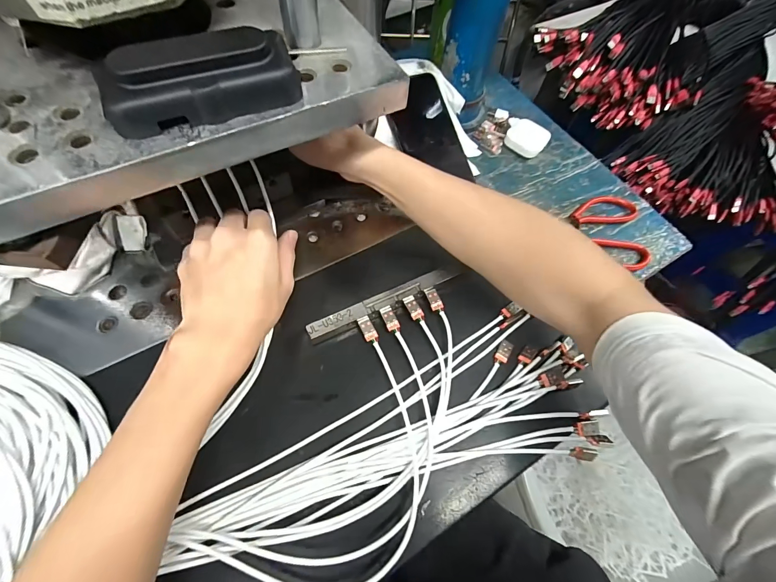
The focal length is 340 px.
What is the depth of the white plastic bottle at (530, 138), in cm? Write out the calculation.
Edge pixels: (509, 121), (548, 143)
Real span ≈ 6.0 cm
Span in pixels = √((548 - 509)² + (143 - 121)²) = 45 px
Depth = focal length × real span / span in pixels = 340 × 6.0 / 45 = 45.3 cm
